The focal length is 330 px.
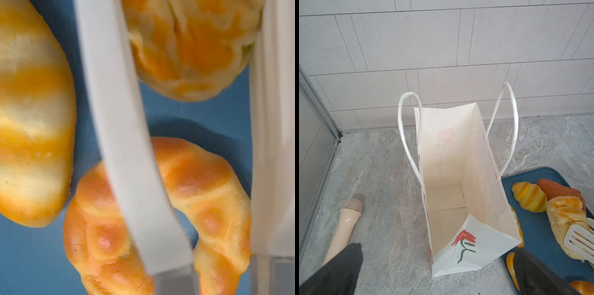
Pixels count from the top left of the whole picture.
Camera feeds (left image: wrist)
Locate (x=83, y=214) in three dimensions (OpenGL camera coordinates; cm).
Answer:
(-3.1, -3.4, -18.6)

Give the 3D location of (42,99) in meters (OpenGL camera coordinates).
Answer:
(-0.045, 0.019, -0.173)

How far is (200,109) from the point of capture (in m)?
0.19

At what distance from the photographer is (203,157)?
171mm

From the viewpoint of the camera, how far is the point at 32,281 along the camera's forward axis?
0.748 feet

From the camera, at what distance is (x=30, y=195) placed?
187 mm

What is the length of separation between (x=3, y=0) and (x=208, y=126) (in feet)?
0.35

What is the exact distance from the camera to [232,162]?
188 mm

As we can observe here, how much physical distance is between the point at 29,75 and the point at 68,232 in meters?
0.08

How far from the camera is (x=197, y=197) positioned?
16.8cm

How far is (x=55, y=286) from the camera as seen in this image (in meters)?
0.23

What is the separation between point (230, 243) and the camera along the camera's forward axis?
0.17 metres

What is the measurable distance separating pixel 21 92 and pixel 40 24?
0.03 metres
